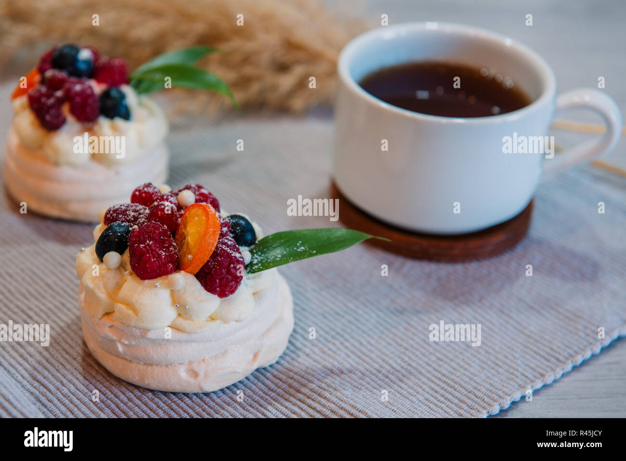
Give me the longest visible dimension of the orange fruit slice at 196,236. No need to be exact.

2 centimeters.

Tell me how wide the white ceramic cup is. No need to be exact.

8 centimeters.

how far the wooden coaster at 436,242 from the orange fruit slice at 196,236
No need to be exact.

12 centimeters.

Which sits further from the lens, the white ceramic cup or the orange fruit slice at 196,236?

The white ceramic cup.

